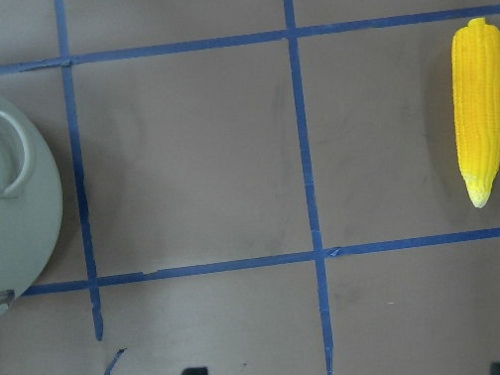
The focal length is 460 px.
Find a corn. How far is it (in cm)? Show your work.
Location: (476, 114)
Endpoints: (478, 18), (478, 207)
Apparent span = 207 - 18 = 189 px
Real span ≈ 18.8 cm
Distance from the camera = focal length · real span / apparent span = 460 · 18.8 / 189 = 45.8 cm
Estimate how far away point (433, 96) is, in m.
0.491
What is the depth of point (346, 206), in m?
0.495
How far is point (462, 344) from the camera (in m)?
0.501
